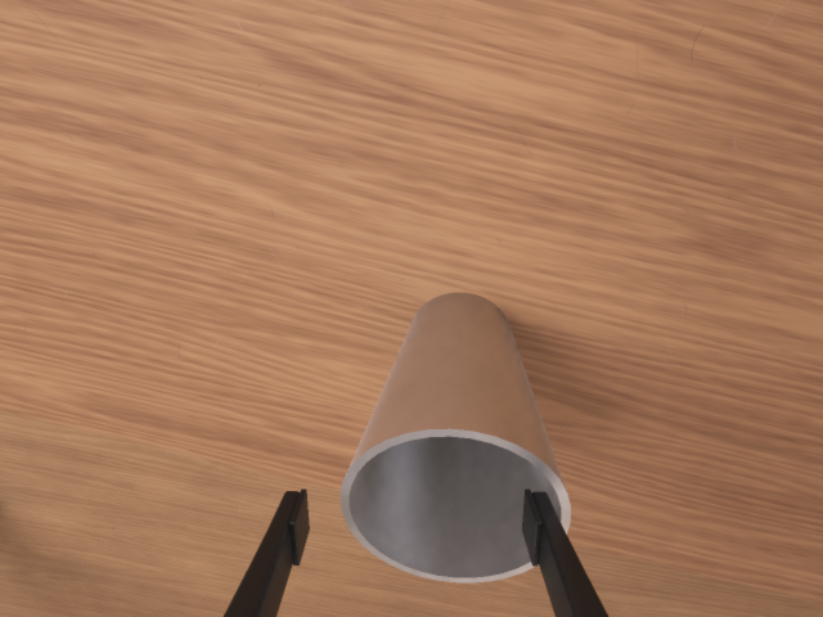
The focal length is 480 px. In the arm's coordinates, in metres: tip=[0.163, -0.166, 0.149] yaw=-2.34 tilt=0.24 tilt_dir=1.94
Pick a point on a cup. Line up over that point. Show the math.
Cup: pixel (453, 481)
Spot straight below the gripper: (436, 336)
Gap right in the image ≈ 0.013 m
Gap up in the image ≈ -0.032 m
Image right, in the arm's axes = (cos(yaw), sin(yaw)) = (cos(-2.34), sin(-2.34)) = (-0.696, -0.718)
Image up, in the arm's axes = (-sin(yaw), cos(yaw)) = (0.718, -0.696)
Move = gap right × image right + gap up × image up = 0.013 × (-0.696, -0.718) + (-0.032) × (0.718, -0.696) = (-0.032, 0.013) m
Target = tip + move = (0.163, -0.166) + (-0.032, 0.013) = (0.131, -0.153) m
Length of the move = √((-0.032)² + 0.013²) = 0.035 m
Lined up already (within 0.02 m)? 0.035 ≥ 0.02, so no
